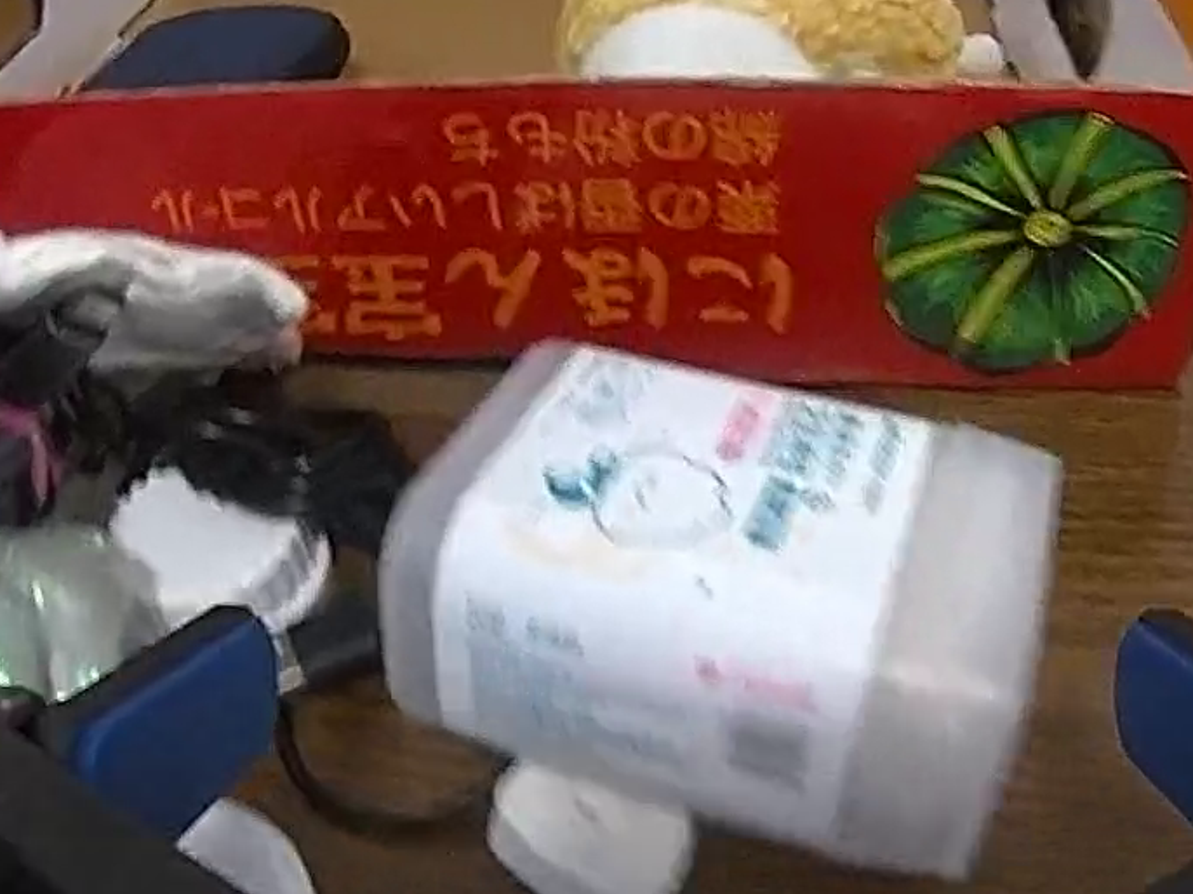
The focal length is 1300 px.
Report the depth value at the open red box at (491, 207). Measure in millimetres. Looks like 237 mm.
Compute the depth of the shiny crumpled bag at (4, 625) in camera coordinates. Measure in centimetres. Depth: 16.1 cm.
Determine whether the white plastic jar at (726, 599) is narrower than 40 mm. no
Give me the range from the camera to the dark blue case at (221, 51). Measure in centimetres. Maybe 34.8 cm.
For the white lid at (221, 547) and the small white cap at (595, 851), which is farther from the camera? The more distant is the white lid.
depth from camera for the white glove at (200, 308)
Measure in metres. 0.200 m from the camera.
